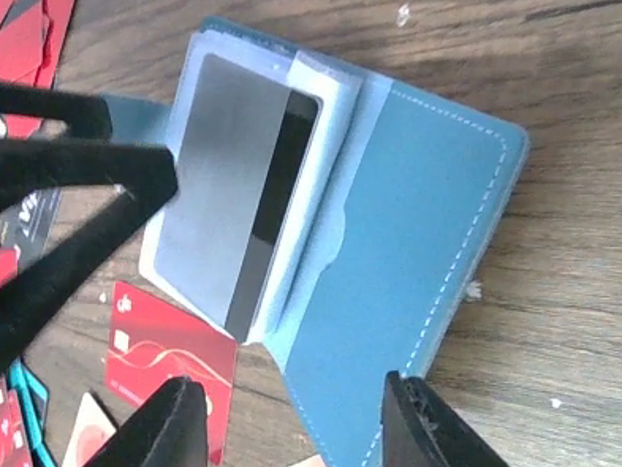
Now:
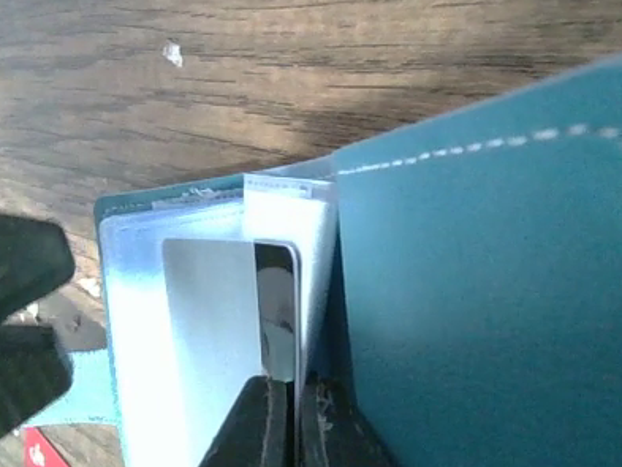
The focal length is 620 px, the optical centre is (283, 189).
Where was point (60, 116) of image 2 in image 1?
[158, 45]
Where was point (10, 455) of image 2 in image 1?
[97, 321]
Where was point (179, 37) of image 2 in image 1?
out of view
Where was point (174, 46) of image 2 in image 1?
out of view
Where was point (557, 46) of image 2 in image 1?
out of view
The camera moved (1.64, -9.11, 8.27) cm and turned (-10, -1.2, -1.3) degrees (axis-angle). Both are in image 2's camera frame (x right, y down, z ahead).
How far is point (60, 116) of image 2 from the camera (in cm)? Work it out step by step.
Same point in image 1: (158, 45)
Lens distortion: small
Without the rotation = (158, 45) rotated by (10, 1.2, 1.3) degrees = (169, -77)
Parallax in y = -77 - 116 = -193 px
Pixels from centre = -77 - 189 = -266 px
Depth = (focal length * move down - pixels from centre * move ahead) / parallax = (620 * (-9.11) - (-266) * 8.27) / (-193) = (-5648.2 - (-2199.82)) / (-193) = -3448.38 / (-193) = 17.9 cm
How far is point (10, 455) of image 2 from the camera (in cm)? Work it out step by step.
Same point in image 1: (97, 321)
Lens distortion: small
Without the rotation = (97, 321) rotated by (10, 1.2, 1.3) degrees = (113, 206)
Parallax in y = 206 - 455 = -249 px
Pixels from centre = 206 - 189 = 17 px
Depth = (focal length * move down - pixels from centre * move ahead) / parallax = (620 * (-9.11) - 17 * 8.27) / (-249) = (-5648.2 - 140.59) / (-249) = -5788.79 / (-249) = 23.2 cm
